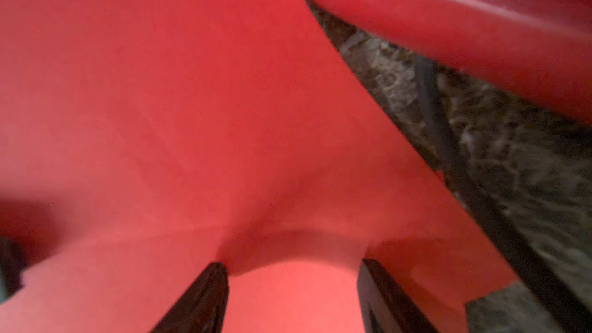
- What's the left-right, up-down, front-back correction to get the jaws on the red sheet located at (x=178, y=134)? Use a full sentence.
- To land the fingertips on the red sheet, translate the gripper 5 centimeters left, 5 centimeters up and 2 centimeters forward.
